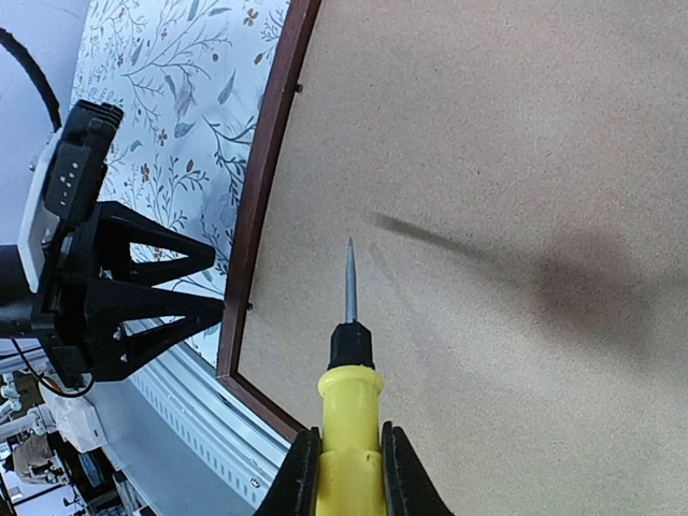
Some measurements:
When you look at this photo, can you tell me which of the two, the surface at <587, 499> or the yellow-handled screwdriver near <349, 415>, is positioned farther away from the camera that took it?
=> The surface at <587, 499>
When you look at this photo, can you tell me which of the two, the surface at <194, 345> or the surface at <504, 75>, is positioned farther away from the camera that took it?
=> The surface at <194, 345>
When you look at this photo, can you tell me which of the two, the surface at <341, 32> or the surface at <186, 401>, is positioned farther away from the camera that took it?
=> The surface at <186, 401>
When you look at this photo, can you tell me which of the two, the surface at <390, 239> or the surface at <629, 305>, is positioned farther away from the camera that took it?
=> The surface at <390, 239>
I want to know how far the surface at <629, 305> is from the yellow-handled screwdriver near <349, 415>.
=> Roughly 11.2 cm
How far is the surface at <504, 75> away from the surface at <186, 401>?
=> Roughly 36.6 cm
